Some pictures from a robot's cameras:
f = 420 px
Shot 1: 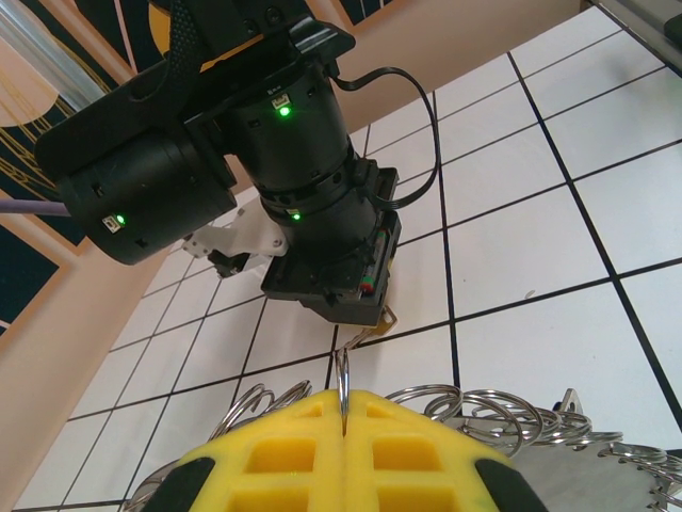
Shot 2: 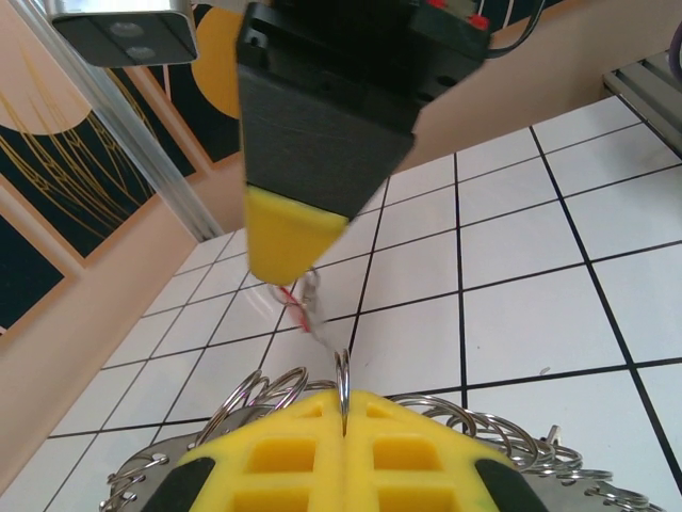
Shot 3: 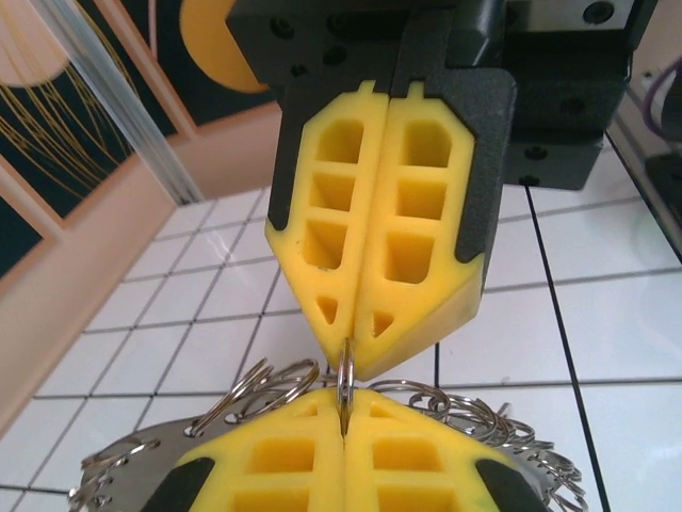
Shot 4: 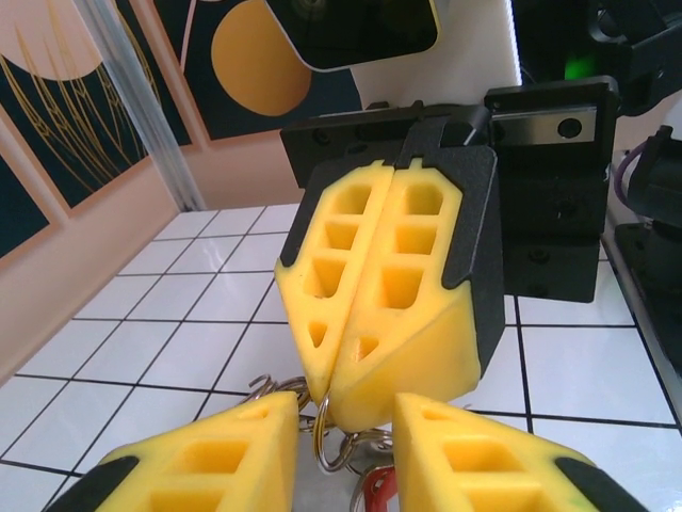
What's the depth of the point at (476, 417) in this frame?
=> about 7.7 centimeters
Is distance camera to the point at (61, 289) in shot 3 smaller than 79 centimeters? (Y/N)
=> Y
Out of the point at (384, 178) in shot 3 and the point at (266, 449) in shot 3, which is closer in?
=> the point at (266, 449) in shot 3
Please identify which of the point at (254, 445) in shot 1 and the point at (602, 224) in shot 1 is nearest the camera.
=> the point at (254, 445) in shot 1
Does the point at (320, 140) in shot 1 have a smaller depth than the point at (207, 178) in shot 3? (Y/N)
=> Y
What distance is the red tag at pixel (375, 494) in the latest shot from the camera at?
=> about 29.6 centimeters
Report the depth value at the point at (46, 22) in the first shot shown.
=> about 66.4 centimeters
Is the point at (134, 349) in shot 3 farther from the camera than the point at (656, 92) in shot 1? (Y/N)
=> Y
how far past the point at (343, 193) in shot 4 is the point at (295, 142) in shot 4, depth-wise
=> about 3.0 centimeters
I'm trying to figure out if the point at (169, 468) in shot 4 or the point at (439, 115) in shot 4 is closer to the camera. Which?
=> the point at (169, 468) in shot 4
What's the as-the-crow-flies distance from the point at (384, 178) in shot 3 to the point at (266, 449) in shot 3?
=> about 5.9 centimeters
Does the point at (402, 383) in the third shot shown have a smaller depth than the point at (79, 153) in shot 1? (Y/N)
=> N
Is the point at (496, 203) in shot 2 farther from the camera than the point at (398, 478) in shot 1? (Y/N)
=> Y
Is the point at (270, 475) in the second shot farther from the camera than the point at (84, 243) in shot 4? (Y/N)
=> N
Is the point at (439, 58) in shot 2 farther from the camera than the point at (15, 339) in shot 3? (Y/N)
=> N
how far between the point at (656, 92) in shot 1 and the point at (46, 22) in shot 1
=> about 82.6 centimeters
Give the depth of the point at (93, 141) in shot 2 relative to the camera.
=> about 71.0 centimeters
